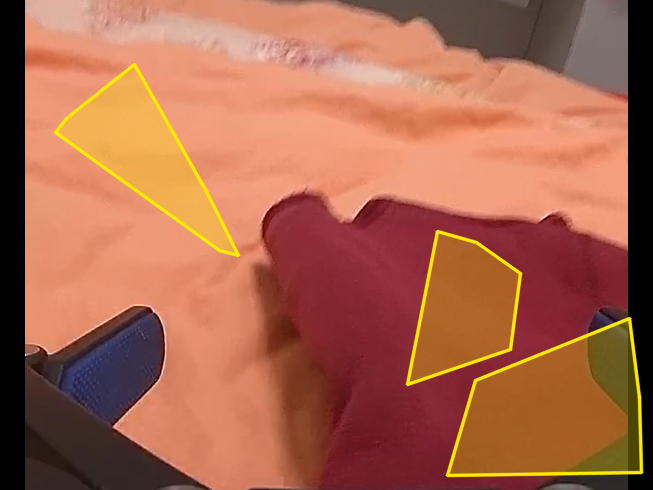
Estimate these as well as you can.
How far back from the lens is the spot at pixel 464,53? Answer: about 114.8 cm
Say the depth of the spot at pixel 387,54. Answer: about 106.5 cm
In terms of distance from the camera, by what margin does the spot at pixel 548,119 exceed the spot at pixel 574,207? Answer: about 14.3 cm
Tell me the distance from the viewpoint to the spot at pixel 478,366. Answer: about 27.4 cm
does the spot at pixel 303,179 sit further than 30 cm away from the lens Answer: yes
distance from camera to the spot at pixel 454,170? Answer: about 48.5 cm
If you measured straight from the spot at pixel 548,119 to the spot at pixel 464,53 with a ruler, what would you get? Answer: about 58.1 cm
